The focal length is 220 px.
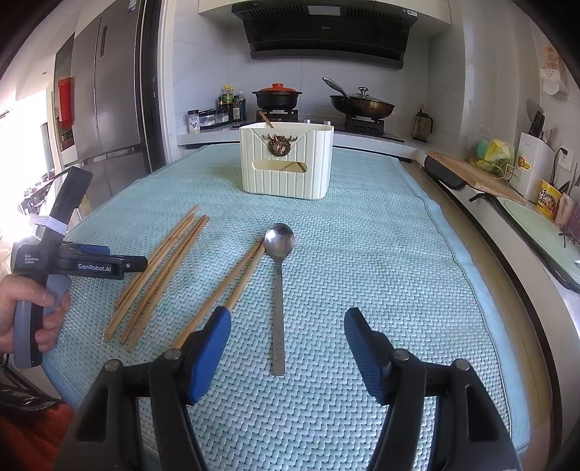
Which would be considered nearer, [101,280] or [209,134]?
[101,280]

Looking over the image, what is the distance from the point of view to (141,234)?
0.298 meters

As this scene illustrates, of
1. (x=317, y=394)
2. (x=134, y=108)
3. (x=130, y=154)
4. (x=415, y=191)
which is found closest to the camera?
(x=317, y=394)

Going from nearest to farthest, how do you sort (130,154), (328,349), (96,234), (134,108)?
1. (328,349)
2. (96,234)
3. (134,108)
4. (130,154)

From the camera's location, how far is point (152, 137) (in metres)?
0.780

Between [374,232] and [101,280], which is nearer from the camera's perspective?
[101,280]

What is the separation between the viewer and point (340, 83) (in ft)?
3.294

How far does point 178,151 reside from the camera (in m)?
0.866

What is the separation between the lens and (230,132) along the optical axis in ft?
2.581

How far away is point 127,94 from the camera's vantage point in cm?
65.7

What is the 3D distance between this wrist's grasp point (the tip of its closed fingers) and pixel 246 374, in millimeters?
66

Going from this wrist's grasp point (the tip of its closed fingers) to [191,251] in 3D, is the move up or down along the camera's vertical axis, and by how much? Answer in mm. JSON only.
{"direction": "up", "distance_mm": 35}

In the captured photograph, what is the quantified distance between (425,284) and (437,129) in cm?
109.0

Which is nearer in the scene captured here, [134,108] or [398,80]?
[134,108]

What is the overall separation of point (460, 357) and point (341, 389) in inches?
4.78

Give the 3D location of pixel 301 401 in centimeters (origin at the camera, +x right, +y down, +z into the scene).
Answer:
(1.0, 10.5, 12.9)

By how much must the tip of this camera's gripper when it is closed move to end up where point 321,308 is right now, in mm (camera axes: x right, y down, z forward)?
(31, 17, 70)

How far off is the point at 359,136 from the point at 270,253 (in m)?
0.693

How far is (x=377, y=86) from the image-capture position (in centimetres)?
95.6

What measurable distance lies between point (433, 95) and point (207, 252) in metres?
1.358

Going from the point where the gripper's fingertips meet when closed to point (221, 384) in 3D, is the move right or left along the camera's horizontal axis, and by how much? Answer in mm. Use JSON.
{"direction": "left", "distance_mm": 49}

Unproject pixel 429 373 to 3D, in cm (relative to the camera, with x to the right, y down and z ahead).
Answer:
(5.5, 4.7, 6.3)

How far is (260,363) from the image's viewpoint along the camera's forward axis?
154 millimetres

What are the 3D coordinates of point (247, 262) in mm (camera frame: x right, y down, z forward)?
(-44, 14, 250)

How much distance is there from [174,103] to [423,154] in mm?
1027

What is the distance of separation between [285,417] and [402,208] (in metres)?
0.386

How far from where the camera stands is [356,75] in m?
0.948
